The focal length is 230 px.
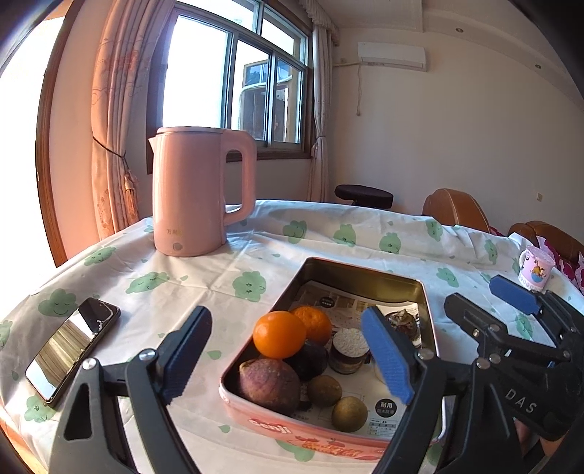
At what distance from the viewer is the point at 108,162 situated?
596 mm

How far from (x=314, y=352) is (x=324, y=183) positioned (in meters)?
2.359

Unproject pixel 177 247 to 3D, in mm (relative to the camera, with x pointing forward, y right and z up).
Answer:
(340, -180, 4)

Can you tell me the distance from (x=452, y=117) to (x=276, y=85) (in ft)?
6.134

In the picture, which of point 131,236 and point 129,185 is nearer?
point 131,236

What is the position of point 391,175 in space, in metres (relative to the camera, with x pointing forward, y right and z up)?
(2.198, 1.175, 0.826)

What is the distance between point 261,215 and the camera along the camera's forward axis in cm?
44.2

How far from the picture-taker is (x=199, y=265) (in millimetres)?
327

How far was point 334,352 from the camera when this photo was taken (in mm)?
168

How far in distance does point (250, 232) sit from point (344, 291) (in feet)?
0.742

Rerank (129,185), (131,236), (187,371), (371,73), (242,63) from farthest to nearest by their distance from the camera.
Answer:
(371,73)
(242,63)
(129,185)
(131,236)
(187,371)

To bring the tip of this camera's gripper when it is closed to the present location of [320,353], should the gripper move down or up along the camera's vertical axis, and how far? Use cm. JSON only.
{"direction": "down", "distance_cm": 4.6}

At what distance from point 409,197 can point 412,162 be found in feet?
1.330

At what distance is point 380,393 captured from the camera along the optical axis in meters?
0.148

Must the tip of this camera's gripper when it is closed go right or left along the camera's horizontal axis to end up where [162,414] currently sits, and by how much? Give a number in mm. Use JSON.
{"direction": "left", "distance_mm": 34}

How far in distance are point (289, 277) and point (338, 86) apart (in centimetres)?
271.1

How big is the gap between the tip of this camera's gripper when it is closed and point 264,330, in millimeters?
26

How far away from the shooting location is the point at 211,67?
1014 millimetres

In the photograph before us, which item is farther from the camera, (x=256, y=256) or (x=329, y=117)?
(x=329, y=117)

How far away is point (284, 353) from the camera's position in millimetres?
142

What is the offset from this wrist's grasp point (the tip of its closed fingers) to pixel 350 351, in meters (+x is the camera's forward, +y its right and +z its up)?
(0.032, 0.053, -0.048)

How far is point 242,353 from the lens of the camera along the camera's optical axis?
5.48 inches

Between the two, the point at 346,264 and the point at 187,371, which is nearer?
the point at 187,371

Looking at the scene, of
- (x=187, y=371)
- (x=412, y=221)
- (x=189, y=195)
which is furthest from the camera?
(x=412, y=221)

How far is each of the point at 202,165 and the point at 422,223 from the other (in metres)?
0.444

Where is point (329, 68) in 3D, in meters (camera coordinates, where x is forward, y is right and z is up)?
(1.816, 0.474, 1.982)

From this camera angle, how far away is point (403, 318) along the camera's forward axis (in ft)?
0.656
